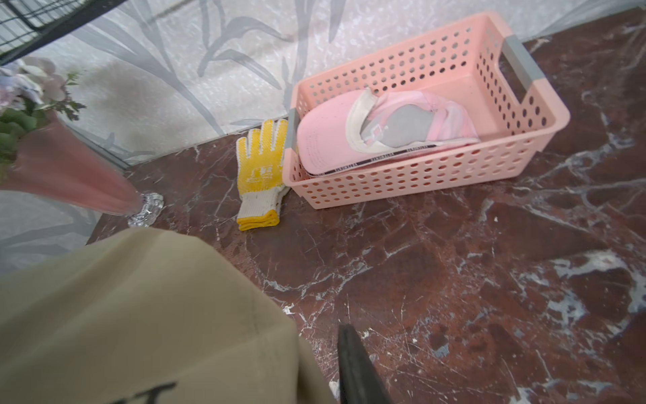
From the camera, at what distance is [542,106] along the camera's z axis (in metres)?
0.224

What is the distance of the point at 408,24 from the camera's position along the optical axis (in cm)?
38.6

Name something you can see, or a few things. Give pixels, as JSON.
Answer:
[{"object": "beige cloth", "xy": [140, 315]}]

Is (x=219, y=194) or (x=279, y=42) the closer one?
(x=279, y=42)

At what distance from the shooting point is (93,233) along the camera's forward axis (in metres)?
0.588

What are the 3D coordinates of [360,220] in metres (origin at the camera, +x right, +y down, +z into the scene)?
(0.064, 0.023, 0.326)

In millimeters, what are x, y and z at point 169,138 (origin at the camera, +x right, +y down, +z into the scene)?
(-404, -167, 627)

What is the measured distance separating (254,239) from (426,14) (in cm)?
45.1

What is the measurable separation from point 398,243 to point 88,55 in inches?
26.28

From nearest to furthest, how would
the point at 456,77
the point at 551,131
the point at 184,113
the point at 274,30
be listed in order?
the point at 551,131 → the point at 456,77 → the point at 274,30 → the point at 184,113

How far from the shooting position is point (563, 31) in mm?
342

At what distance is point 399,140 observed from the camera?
0.306 metres

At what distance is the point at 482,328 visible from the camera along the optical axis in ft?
0.739

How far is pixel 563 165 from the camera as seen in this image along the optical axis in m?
0.263

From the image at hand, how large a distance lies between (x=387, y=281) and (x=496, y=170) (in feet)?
0.579

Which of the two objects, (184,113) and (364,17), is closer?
(364,17)

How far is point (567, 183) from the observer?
25.3cm

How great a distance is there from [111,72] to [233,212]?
1.293 ft
